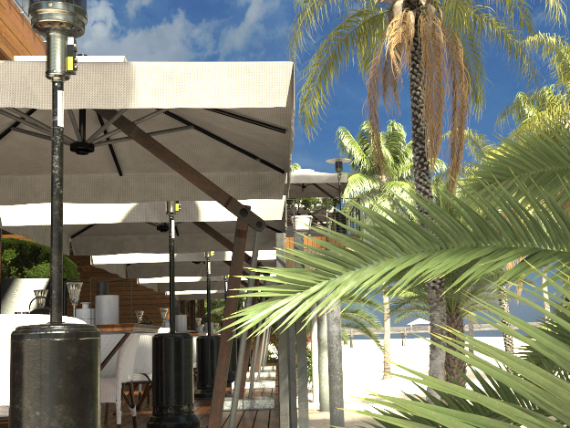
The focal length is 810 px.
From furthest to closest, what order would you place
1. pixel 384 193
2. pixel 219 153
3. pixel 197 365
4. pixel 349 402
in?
pixel 384 193 → pixel 349 402 → pixel 197 365 → pixel 219 153

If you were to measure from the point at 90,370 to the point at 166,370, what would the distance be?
3.23 m

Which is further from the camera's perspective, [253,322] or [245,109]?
[245,109]

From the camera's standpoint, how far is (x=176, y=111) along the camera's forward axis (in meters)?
5.22

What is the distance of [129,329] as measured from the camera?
4125 mm

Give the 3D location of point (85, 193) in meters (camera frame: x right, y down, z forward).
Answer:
(-1.43, -0.14, 5.97)

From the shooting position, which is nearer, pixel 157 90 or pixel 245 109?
pixel 157 90

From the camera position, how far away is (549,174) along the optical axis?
3.58 metres

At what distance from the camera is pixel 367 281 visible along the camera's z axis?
93.1 inches

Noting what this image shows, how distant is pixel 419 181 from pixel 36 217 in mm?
12172

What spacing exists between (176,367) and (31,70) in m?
3.04

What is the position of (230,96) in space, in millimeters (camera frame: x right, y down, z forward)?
(-238, -517, 3622)

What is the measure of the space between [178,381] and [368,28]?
15.4m

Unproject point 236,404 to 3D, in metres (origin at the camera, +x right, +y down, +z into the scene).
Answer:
(-0.27, 1.08, 4.57)

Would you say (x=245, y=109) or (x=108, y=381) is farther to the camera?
(x=108, y=381)

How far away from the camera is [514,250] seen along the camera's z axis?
236cm

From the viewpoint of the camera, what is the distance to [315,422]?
23157 mm

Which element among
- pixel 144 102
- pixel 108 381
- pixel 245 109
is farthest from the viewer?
pixel 108 381

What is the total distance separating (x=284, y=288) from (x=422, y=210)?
51.3 feet

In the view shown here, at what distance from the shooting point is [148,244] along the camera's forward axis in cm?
931

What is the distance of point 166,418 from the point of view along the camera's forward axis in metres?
6.02

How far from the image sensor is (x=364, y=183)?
4783cm

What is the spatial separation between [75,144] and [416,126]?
14.1 meters
